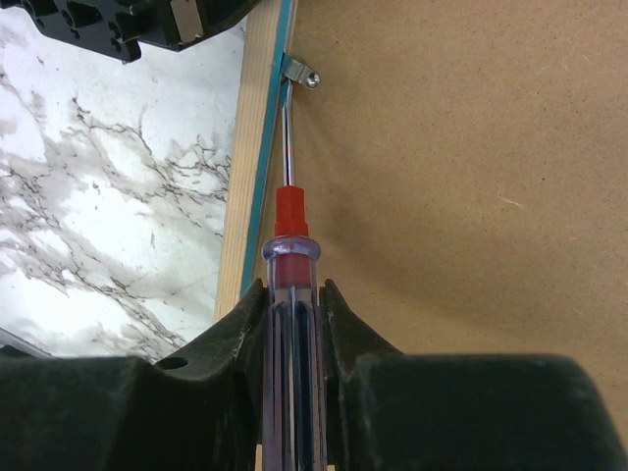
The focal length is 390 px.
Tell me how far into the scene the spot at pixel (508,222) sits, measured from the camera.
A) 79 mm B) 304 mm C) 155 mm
C)

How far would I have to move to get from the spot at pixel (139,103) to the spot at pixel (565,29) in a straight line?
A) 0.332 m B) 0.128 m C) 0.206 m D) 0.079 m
C)

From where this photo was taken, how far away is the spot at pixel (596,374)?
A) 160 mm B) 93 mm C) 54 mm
A)

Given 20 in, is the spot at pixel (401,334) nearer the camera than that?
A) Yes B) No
A)

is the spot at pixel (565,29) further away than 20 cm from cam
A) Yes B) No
B)

